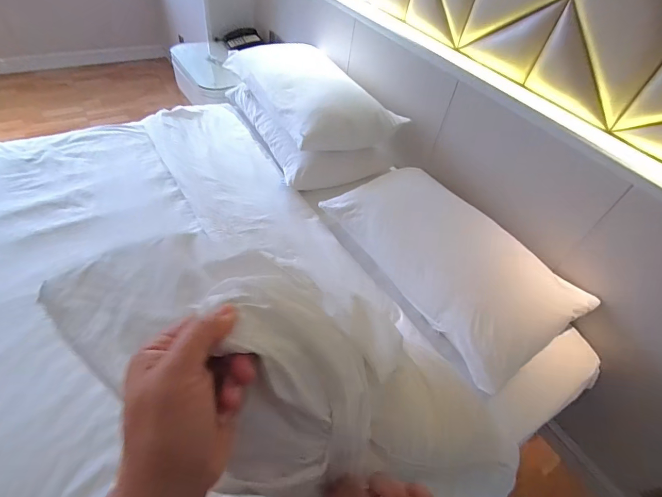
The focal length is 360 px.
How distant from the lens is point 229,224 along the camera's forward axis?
1.187 m

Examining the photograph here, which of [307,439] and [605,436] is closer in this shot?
[307,439]

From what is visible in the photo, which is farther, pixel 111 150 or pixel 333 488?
pixel 111 150

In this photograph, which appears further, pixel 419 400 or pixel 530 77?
pixel 530 77

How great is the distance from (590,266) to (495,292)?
18.12 inches

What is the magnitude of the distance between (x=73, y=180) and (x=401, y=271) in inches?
47.65

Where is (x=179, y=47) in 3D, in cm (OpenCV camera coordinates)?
(-89.5, -118.8, 212.3)

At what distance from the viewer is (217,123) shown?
161.6 centimetres

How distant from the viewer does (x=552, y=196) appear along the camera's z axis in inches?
44.25

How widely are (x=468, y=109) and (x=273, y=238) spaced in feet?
2.652

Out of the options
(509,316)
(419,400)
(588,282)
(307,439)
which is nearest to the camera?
(307,439)

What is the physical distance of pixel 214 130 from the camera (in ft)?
5.198

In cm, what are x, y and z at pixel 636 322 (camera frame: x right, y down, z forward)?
(101.4, 24.5, 118.8)

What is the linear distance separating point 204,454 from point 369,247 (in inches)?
38.44

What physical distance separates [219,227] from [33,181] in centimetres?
68.9

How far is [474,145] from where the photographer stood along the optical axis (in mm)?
1286

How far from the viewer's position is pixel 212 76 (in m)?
2.207

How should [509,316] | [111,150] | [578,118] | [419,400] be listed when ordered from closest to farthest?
[419,400], [509,316], [578,118], [111,150]

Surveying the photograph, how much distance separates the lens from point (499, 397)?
2.962ft

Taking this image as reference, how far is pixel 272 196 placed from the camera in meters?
1.295

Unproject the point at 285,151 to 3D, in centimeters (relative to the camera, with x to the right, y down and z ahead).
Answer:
(-18.1, -38.8, 144.1)

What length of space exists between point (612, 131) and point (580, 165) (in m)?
0.128

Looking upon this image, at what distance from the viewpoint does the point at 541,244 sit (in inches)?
47.34
